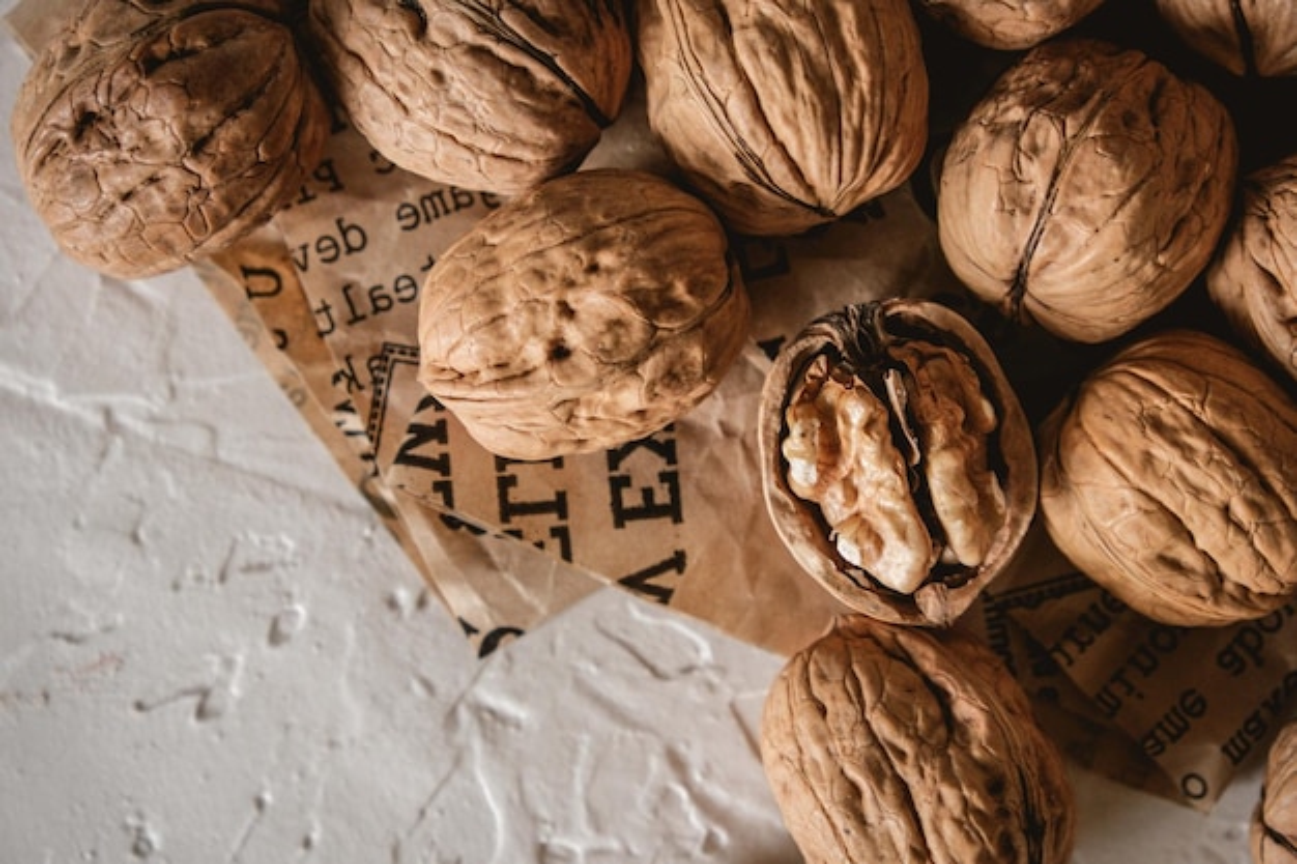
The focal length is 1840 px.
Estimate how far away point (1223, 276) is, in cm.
22.6
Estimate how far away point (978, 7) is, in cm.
22.1
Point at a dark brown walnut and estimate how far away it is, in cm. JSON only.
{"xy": [581, 313], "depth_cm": 21.3}
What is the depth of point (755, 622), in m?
0.239
